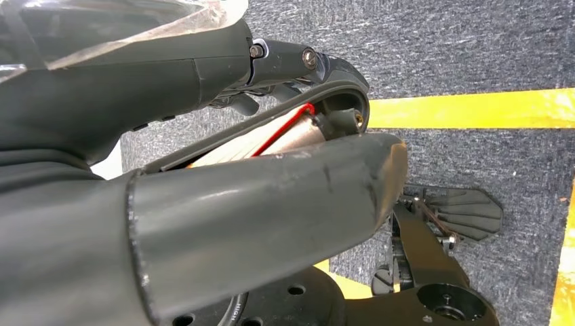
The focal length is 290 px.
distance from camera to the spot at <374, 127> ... 76 centimetres
